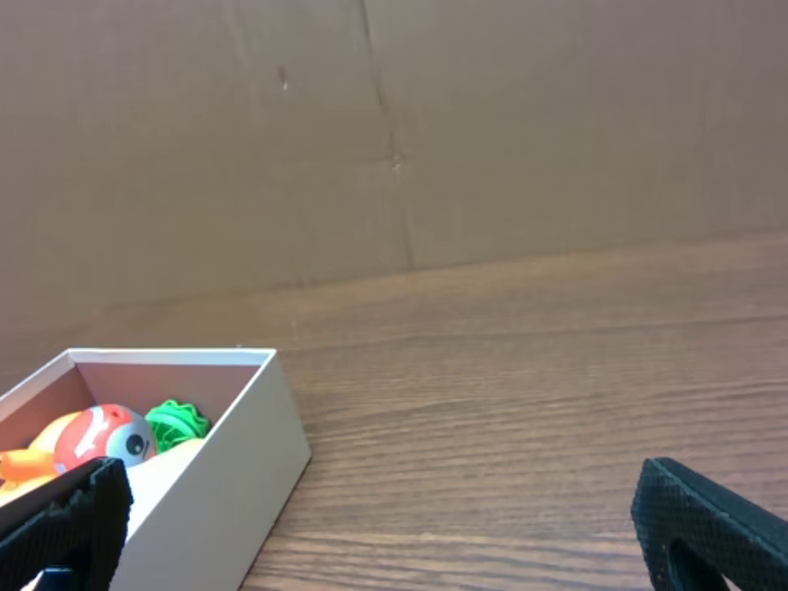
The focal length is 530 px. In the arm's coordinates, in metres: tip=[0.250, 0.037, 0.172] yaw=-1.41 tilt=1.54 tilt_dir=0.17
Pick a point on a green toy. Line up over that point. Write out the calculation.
Green toy: pixel (179, 424)
Where the gripper would land: below the picture
Error right in the picture: about -0.170 m
Error up in the picture: about 0.222 m
Picture right, in the arm's axes = (cos(yaw), sin(yaw)) = (cos(-1.41), sin(-1.41)) = (0.160, -0.987)
Picture up, in the arm's axes = (-sin(yaw), cos(yaw)) = (0.987, 0.160)
Move = error right * picture right + error up * picture up = -0.170 * (0.160, -0.987) + 0.222 * (0.987, 0.160) = (0.192, 0.203) m
New position = tip + move = (0.250, 0.037) + (0.192, 0.203) = (0.442, 0.240) m
Distance to move = sqrt(0.192^2 + 0.203^2) = 0.279 m
Lined up before the move (within 0.02 m)? 0.279 >= 0.02, so no
